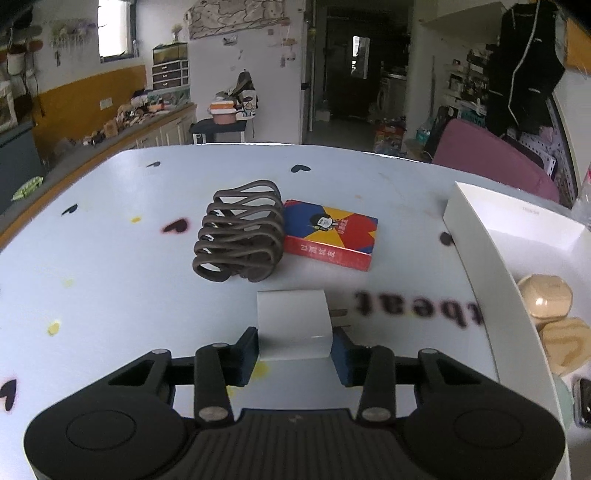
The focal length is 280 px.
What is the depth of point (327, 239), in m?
0.21
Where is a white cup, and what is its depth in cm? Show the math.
Position in the image: (292, 325)
Endpoints: (257, 326), (331, 323)
Span in the image = sqrt((331 - 257)**2 + (326 - 323)**2) = 74 px
Physical span ~ 3.8 cm
Distance from the camera = focal length * physical span / span in the image = 280 * 3.8 / 74 = 14.4 cm
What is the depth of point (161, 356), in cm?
8.7
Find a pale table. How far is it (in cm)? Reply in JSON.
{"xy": [111, 266], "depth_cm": 21.2}
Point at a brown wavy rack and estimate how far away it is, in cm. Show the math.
Position in the image: (240, 231)
Endpoints: (199, 230), (284, 231)
Span in the image = sqrt((284 - 199)**2 + (231 - 230)**2) = 85 px
Physical span ~ 6.0 cm
Distance from the camera = focal length * physical span / span in the image = 280 * 6.0 / 85 = 19.8 cm
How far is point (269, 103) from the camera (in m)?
2.21
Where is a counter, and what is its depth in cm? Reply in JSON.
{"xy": [111, 288], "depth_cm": 19.3}
